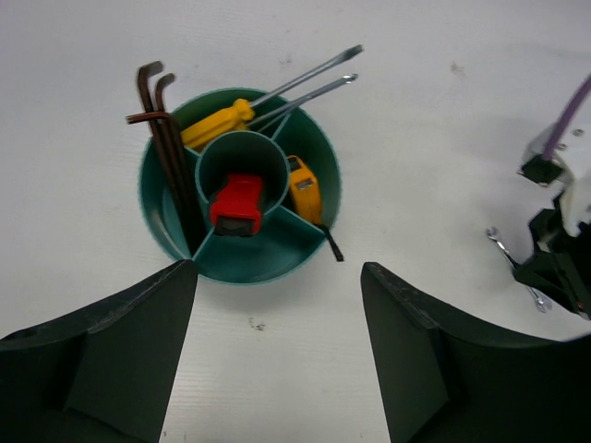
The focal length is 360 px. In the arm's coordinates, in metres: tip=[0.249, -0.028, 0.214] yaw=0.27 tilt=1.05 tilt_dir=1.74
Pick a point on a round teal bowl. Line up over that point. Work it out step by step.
Round teal bowl: pixel (263, 257)
Spot straight below the gripper: (253, 276)
Gap right in the image ≈ 0.009 m
Gap up in the image ≈ 0.017 m
Image right, in the arm's axes = (cos(yaw), sin(yaw)) = (cos(0.27), sin(0.27)) = (0.964, 0.267)
Image up, in the arm's axes = (-sin(yaw), cos(yaw)) = (-0.267, 0.964)
Move = gap right × image right + gap up × image up = 0.009 × (0.964, 0.267) + 0.017 × (-0.267, 0.964) = (0.004, 0.019) m
New position = tip + move = (0.249, -0.028) + (0.004, 0.019) = (0.253, -0.009) m
Distance to move = √(0.004² + 0.019²) = 0.019 m
Lined up before moving (within 0.02 m)? 0.019 < 0.02, so yes
